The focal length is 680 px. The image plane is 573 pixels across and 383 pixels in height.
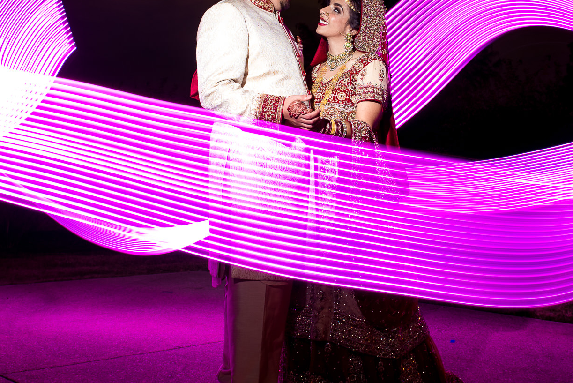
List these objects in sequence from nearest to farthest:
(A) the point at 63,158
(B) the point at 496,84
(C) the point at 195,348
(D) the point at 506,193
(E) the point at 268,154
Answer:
(E) the point at 268,154 → (A) the point at 63,158 → (C) the point at 195,348 → (D) the point at 506,193 → (B) the point at 496,84

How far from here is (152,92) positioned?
10929 millimetres

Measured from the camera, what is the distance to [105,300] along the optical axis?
6.13 m

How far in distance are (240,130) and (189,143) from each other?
0.38 metres

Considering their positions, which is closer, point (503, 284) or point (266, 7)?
point (266, 7)

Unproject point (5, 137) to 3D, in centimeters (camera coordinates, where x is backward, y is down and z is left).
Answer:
(-346, -27, 136)

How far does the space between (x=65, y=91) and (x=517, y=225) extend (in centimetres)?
693

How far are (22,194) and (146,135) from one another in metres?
0.67

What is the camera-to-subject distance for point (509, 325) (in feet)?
17.5

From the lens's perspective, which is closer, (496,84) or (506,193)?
(506,193)

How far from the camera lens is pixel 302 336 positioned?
327 centimetres

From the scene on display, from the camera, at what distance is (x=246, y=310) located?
301 cm

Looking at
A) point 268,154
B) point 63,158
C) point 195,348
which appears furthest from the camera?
point 195,348

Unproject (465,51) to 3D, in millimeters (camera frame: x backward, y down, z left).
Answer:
(-6096, -1294, -1663)

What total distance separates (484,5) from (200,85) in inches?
148

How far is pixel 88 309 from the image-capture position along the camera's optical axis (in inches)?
225

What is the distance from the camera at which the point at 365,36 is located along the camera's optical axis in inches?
125

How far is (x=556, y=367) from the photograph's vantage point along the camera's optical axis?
13.1 ft

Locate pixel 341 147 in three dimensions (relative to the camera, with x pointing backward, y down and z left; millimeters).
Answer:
(-2963, -192, -244)

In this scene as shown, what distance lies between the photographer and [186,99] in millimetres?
12948

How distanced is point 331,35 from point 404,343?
150cm

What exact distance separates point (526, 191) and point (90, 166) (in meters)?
3.68
